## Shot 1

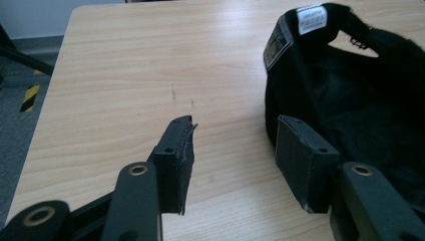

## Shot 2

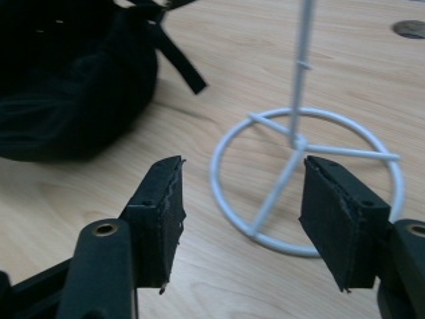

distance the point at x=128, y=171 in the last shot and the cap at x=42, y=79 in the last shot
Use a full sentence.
The segment joining the point at x=128, y=171 in the last shot and the cap at x=42, y=79 in the last shot has a length of 16.0cm.
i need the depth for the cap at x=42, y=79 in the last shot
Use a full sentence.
The camera is separated from the cap at x=42, y=79 in the last shot by 30.7cm.
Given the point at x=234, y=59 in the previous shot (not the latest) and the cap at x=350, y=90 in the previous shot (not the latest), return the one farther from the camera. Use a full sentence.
Comparing the point at x=234, y=59 in the previous shot (not the latest) with the cap at x=350, y=90 in the previous shot (not the latest), the object at greater depth is the point at x=234, y=59 in the previous shot (not the latest).
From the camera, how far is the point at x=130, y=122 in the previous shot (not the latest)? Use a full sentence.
The point at x=130, y=122 in the previous shot (not the latest) sits 23.8cm from the camera.
